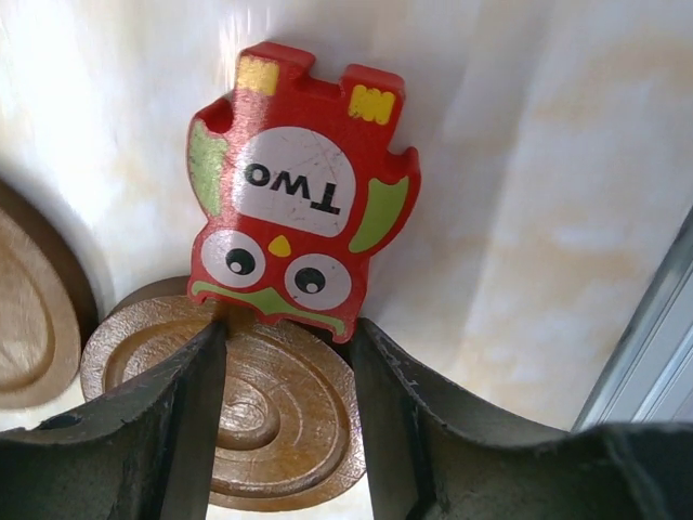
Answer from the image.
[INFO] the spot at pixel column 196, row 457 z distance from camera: 97 millimeters
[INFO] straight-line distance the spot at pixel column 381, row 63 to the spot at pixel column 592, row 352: 105 millimeters
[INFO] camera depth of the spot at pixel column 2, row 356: 165 millimeters
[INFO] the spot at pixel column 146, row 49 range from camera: 113 millimeters
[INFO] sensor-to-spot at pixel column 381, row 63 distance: 111 millimeters
